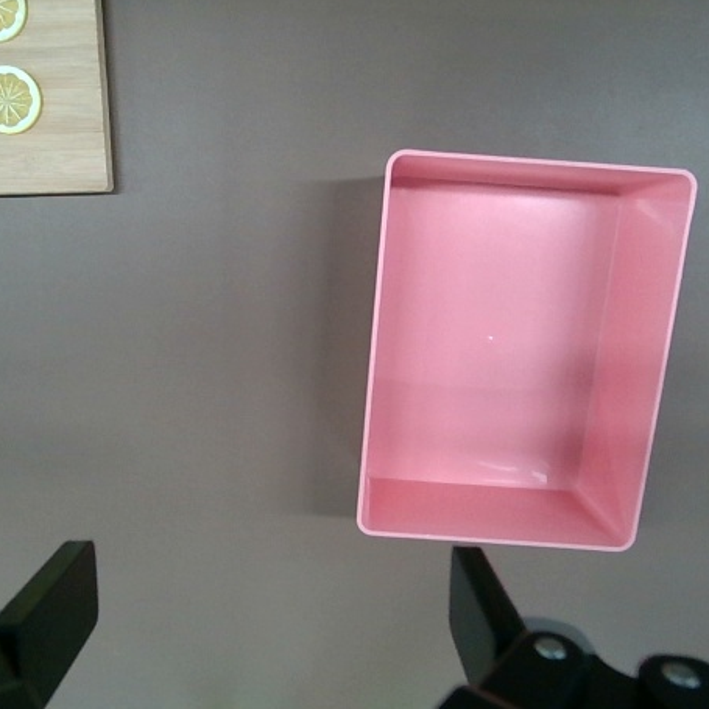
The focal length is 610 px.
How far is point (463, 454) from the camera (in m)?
0.615
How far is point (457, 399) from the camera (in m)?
0.605
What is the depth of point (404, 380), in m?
0.602
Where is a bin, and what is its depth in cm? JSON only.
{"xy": [645, 352], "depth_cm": 51.3}
